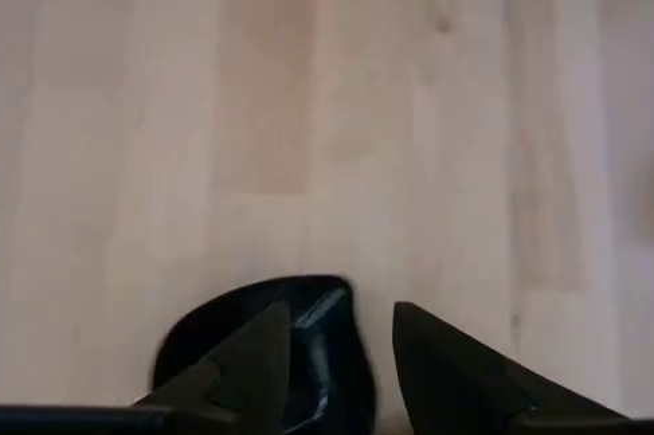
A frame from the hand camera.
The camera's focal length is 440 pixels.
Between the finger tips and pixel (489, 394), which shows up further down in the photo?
Pixel (489, 394).

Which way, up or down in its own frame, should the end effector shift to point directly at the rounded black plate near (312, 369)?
Down.

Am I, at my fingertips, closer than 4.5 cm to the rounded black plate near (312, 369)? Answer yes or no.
No.

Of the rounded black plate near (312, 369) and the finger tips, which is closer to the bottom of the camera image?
The rounded black plate near (312, 369).

